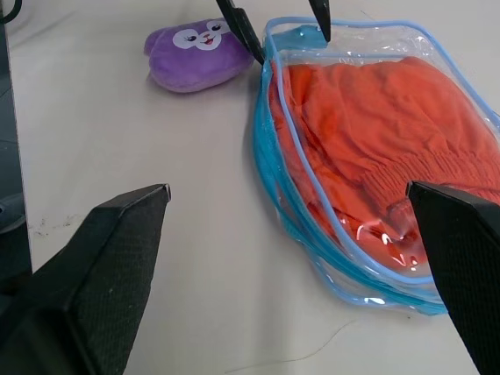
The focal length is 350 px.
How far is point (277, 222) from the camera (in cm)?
23.0
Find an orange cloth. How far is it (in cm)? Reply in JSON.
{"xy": [381, 125], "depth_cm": 24.4}
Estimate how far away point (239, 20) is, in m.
0.275
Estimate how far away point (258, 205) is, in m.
0.238
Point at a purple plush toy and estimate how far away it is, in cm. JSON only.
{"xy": [197, 55], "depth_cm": 27.8}
